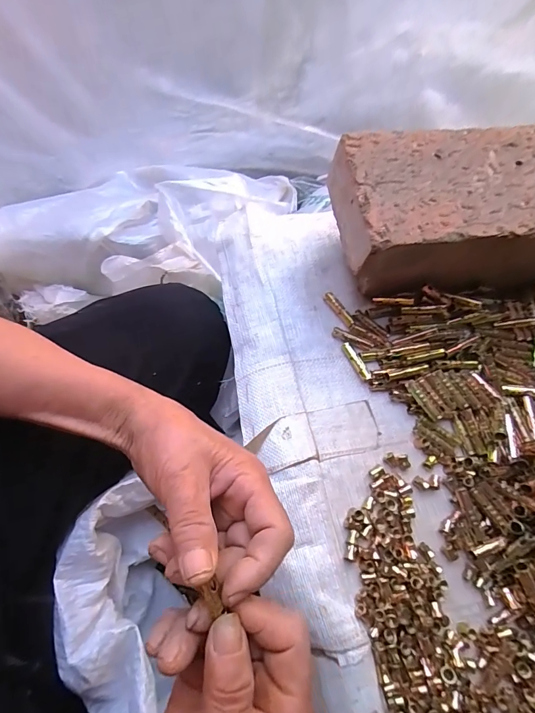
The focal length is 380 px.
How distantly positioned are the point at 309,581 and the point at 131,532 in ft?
0.720

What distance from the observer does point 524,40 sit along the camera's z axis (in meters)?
0.386

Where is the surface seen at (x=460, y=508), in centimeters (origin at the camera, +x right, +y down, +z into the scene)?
(15.4, 12.4, 32.6)

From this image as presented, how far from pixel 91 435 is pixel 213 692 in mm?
161

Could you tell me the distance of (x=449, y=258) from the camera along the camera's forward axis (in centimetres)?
33.4

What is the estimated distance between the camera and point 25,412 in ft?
0.839

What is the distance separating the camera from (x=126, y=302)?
0.370 m

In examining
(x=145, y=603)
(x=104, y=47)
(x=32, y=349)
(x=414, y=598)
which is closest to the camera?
(x=32, y=349)

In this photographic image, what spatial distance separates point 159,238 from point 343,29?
0.342 metres

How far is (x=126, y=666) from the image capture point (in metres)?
0.331

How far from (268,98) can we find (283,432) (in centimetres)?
37.2

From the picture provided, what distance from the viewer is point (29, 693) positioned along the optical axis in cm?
31.7

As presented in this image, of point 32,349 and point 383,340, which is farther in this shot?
point 383,340

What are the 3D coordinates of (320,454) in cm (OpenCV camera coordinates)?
(4.2, 8.2, 32.7)

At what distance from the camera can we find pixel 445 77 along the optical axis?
447mm

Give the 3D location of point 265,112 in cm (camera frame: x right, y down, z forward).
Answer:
(-0.7, -29.5, 46.5)

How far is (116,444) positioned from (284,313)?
19.4 centimetres

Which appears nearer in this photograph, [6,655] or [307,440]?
[307,440]

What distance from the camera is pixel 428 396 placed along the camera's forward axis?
34.8cm

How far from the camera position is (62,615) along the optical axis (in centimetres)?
31.5

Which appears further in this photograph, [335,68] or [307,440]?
[335,68]

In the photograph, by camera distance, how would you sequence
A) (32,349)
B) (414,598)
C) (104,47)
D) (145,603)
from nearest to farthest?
(32,349) → (414,598) → (104,47) → (145,603)

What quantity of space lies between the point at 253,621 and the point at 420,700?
0.168 m
